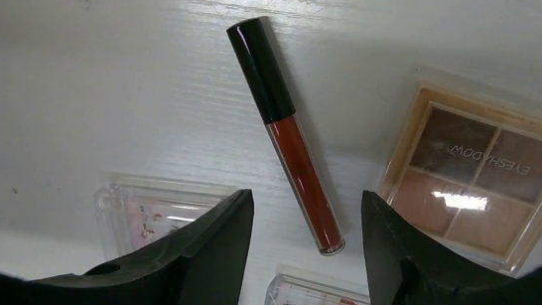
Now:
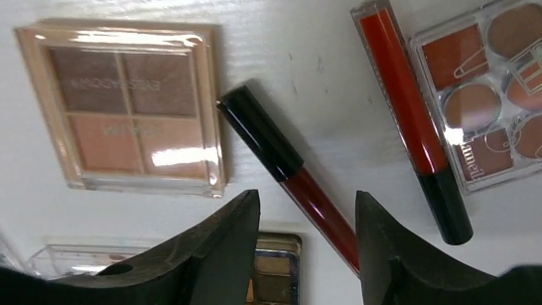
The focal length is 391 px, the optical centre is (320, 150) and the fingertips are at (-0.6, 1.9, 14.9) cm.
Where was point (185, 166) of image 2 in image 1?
[489, 240]
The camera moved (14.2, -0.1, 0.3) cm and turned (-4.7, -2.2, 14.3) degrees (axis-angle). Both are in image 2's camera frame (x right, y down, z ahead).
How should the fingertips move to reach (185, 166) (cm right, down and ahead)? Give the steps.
In image 1: (489, 240)
Lens distortion: small
Corrected for the turn = (489, 240) rotated by (4.7, 2.2, -14.3) degrees = (518, 162)
Parallax in x = 518 − 185 = 333 px
Pixels from centre = 518 − 320 = 198 px
Depth = (focal length × move right − pixels from centre × move ahead) / parallax = (391 × 14.2 − 198 × 0.3) / 333 = (5552.2 − 59.4) / 333 = 5492.8 / 333 = 16.5 cm
Right of the camera = (x − centre x) × depth / focal length = (185 − 320) × 16.5 / 391 = -5.7 cm
Down from the camera = (y − centre y) × depth / focal length = (166 − 150) × 16.5 / 391 = 0.7 cm
Offset = (right, down, depth) − fingertips = (-5.7, 0.7, 16.5) − (-0.6, 1.9, 14.9) = (-5.1, -1.2, 1.6) cm
Between the fingers? no
